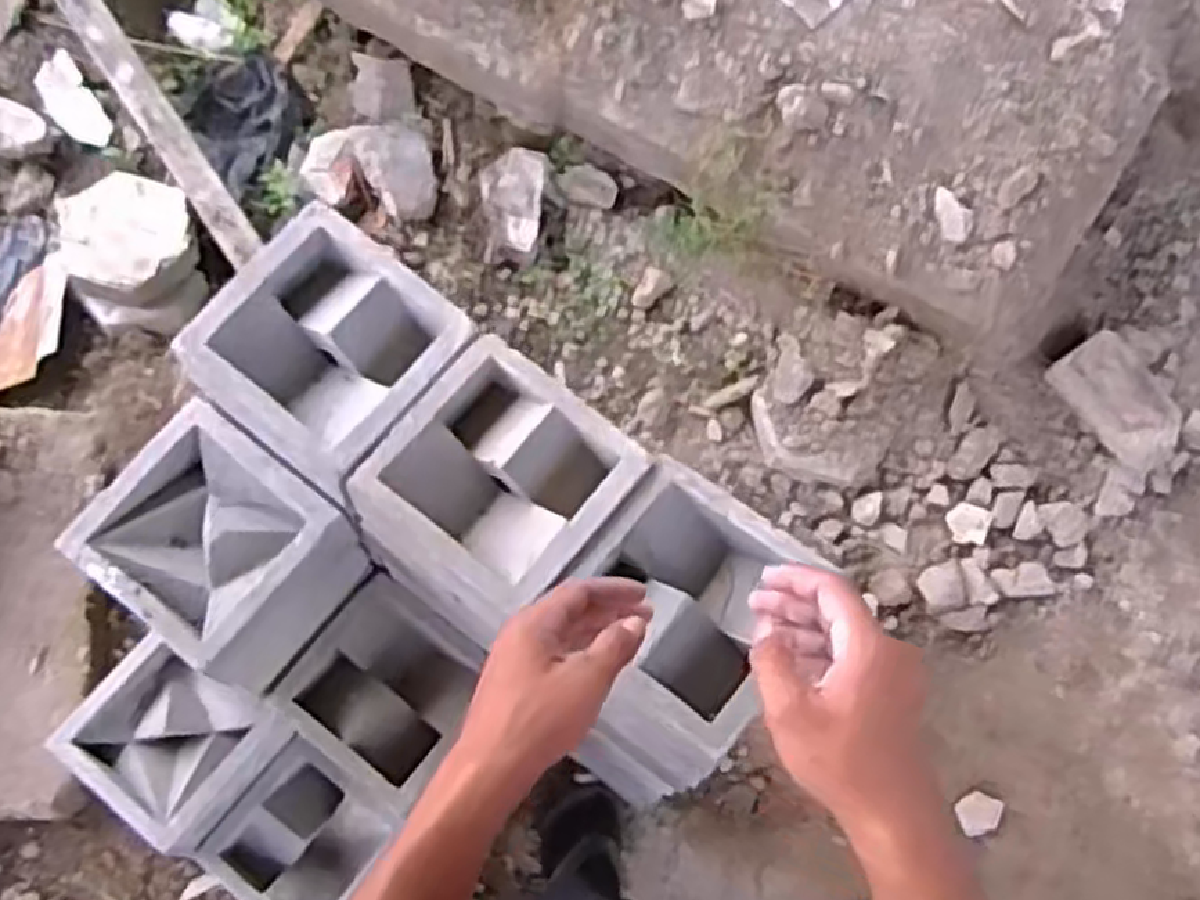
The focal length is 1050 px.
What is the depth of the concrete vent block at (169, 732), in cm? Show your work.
Edge pixels: (97, 685), (235, 802)
Actual span: about 22.7 cm
Span in the image = sqrt((235 - 97)^2 + (802 - 685)^2) = 181 px
Distance = focal length * actual span / span in the image = 1050 * 22.7 / 181 = 131.7 cm
